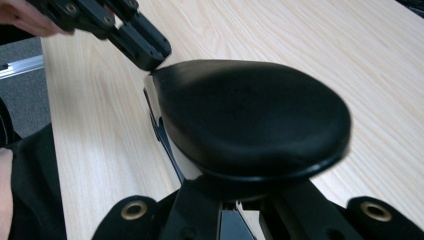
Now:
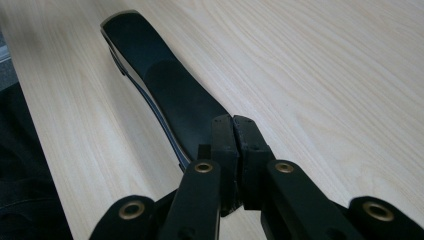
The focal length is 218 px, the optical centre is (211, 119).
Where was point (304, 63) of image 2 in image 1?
[345, 158]
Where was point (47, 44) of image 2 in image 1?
[87, 94]
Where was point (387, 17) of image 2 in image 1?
out of view
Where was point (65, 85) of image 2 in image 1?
[98, 143]
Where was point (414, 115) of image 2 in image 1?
out of view
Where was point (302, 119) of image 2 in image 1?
hidden
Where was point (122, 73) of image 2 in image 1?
[157, 140]
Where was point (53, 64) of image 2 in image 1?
[89, 117]
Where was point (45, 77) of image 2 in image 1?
[79, 131]
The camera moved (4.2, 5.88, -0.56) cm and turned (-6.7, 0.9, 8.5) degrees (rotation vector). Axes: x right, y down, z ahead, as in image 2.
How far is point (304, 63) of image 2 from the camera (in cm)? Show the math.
In image 1: (345, 158)
Lens distortion: small
With the camera's turn undone = (345, 158) rotated by (6.7, -0.9, -8.5) degrees = (342, 112)
Disparity in y = 112 - 63 = 49 px
Pixels from centre = 112 - 119 = -7 px
Depth = (focal length × move down - pixels from centre × move ahead) / disparity = (218 × 5.88 - (-7) × (-0.56)) / 49 = (1281.84 - 3.92) / 49 = 1277.92 / 49 = 26.1 cm
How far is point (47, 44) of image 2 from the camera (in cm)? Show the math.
In image 1: (87, 94)
Lens distortion: small
With the camera's turn undone = (87, 94) rotated by (6.7, -0.9, -8.5) degrees = (76, 87)
Disparity in y = 87 - 44 = 43 px
Pixels from centre = 87 - 119 = -32 px
Depth = (focal length × move down - pixels from centre × move ahead) / disparity = (218 × 5.88 - (-32) × (-0.56)) / 43 = (1281.84 - 17.92) / 43 = 1263.92 / 43 = 29.4 cm
